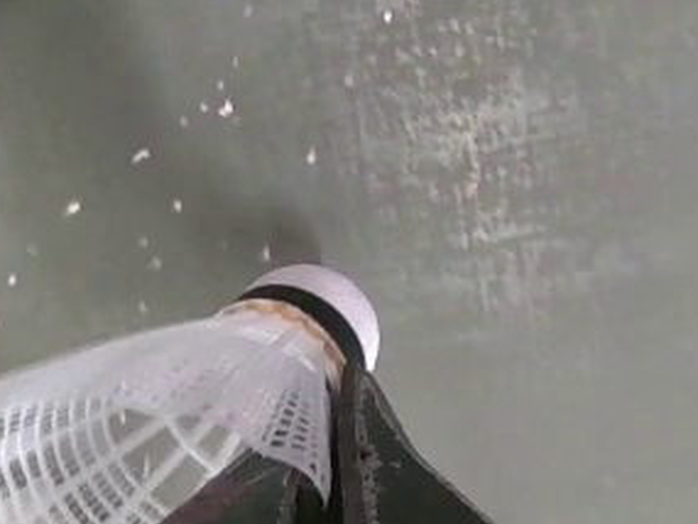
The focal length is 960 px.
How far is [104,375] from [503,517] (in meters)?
0.098

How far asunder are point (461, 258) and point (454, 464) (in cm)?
4.9

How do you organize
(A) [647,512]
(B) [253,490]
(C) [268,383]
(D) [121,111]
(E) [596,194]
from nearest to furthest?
(B) [253,490] → (C) [268,383] → (D) [121,111] → (E) [596,194] → (A) [647,512]

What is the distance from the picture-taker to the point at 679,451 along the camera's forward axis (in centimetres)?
21.9

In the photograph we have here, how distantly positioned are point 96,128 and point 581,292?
0.102 m

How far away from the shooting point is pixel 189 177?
0.177 metres

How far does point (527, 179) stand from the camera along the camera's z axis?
7.41 inches

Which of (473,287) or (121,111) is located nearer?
(121,111)

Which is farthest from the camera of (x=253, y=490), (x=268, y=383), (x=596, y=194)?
(x=596, y=194)

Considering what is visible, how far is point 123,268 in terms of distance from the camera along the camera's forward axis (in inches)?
7.13

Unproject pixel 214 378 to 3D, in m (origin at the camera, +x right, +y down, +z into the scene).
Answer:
(-0.022, 0.019, 0.159)

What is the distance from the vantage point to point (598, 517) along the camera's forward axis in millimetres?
223

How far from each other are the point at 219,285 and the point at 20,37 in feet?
0.187

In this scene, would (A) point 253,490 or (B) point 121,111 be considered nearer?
(A) point 253,490

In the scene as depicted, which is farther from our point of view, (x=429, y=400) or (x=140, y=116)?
(x=429, y=400)

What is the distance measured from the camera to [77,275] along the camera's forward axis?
0.591 ft

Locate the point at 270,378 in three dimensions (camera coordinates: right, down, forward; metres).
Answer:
(-0.012, 0.018, 0.149)

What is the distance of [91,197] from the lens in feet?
0.574

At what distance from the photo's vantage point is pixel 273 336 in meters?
0.159

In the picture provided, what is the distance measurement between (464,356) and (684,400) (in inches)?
2.14

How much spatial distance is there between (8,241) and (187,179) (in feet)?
0.113

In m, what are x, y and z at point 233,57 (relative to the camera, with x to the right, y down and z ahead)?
(-0.020, -0.036, 0.170)

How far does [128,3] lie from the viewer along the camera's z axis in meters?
0.164
